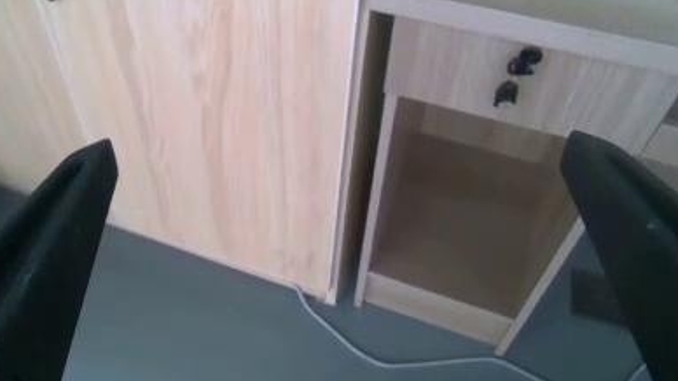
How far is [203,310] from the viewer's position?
1124 millimetres

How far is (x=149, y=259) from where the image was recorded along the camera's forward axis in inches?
46.54

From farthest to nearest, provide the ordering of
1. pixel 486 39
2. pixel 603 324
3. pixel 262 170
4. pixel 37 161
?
1. pixel 603 324
2. pixel 37 161
3. pixel 262 170
4. pixel 486 39

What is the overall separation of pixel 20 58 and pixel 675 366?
959 mm

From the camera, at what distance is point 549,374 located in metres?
1.09

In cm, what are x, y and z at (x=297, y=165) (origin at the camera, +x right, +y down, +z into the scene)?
(-6.1, -3.6, 83.4)

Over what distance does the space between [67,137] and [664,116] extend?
87.6cm

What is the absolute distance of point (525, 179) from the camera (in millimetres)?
1197

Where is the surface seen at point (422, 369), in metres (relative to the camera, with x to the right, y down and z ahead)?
(0.149, 0.329, 1.085)

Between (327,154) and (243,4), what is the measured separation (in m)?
0.24

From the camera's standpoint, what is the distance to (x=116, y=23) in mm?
735

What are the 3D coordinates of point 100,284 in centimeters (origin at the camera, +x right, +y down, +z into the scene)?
(-48.3, 19.0, 113.0)

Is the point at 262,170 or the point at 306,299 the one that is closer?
the point at 262,170

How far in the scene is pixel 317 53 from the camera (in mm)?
680

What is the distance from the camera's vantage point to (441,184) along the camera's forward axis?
1.18 meters

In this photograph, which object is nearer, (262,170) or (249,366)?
(262,170)

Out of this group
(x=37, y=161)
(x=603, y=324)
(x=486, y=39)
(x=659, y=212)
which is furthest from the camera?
(x=603, y=324)

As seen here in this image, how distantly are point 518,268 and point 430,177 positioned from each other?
242 millimetres

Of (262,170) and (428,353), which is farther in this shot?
(428,353)

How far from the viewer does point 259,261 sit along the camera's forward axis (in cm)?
106.3

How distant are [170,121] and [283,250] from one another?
12.13 inches

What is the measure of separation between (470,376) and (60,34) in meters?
0.90

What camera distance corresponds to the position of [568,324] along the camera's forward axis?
1.15 m
